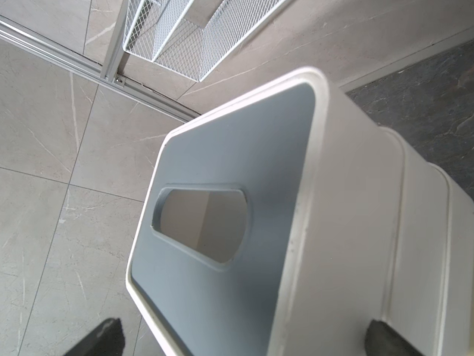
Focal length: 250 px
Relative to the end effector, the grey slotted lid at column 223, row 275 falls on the left.
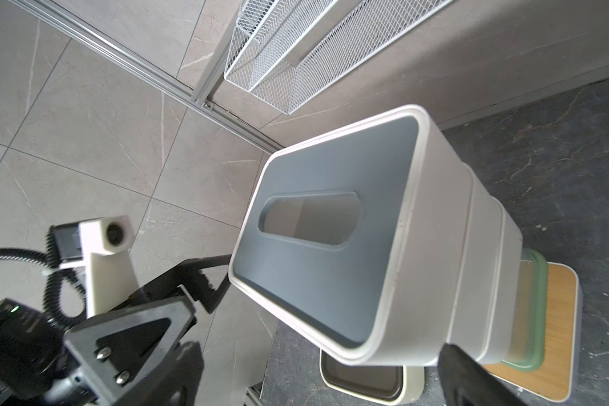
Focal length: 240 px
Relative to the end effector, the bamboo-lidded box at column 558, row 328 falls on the right.
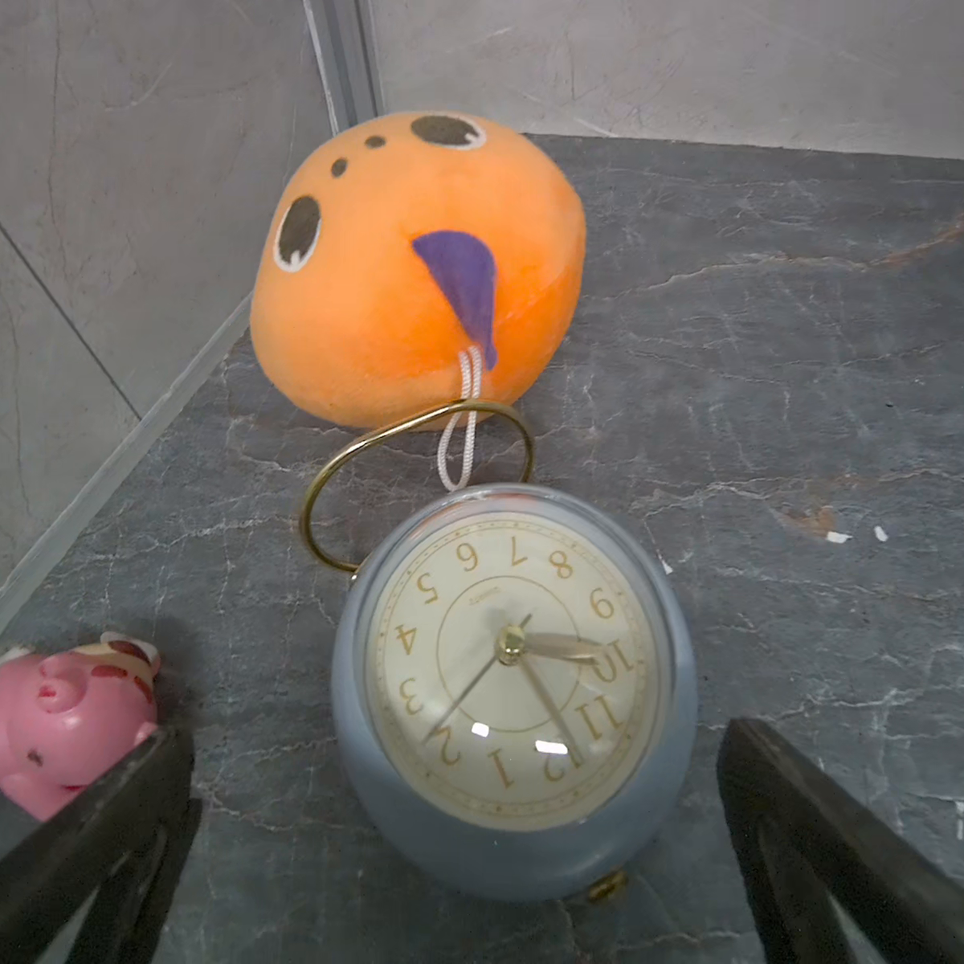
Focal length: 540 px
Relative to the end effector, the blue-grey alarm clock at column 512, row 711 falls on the right.
